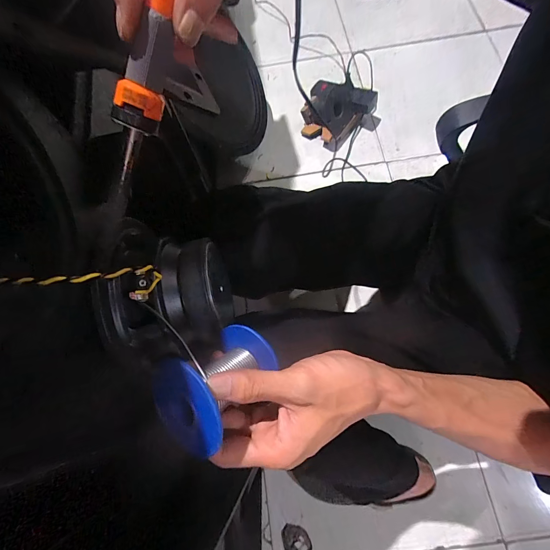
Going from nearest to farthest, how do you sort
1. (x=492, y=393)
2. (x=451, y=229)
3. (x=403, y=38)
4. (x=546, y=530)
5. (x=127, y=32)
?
(x=127, y=32), (x=492, y=393), (x=451, y=229), (x=546, y=530), (x=403, y=38)

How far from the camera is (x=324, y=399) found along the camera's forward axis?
0.199 m

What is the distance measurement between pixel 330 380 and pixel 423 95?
107.2 cm

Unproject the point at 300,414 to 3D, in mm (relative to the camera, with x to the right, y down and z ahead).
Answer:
(16, 90, 200)

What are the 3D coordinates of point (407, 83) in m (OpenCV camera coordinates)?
(0.409, -0.589, 0.956)

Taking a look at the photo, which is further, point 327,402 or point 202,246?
point 202,246

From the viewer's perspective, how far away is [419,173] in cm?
78.1

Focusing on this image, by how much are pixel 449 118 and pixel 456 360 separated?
40.3 cm

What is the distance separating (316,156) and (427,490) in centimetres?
73.4

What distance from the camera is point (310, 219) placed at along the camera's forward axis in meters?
0.384

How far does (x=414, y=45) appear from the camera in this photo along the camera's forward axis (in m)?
0.914

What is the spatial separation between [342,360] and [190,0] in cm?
22.8

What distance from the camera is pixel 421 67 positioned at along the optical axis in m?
0.940

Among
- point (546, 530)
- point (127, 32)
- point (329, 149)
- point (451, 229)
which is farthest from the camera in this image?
point (329, 149)

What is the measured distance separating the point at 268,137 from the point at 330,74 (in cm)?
29.1

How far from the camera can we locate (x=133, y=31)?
0.155 meters

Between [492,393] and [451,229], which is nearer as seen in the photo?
[492,393]

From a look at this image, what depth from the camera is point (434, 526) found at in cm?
54.7

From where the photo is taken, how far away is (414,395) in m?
0.237

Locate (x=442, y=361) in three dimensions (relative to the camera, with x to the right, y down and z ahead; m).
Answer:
(0.211, 0.110, 0.393)

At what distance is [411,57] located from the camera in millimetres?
928

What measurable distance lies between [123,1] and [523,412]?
0.410 meters

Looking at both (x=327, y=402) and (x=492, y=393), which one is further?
(x=492, y=393)
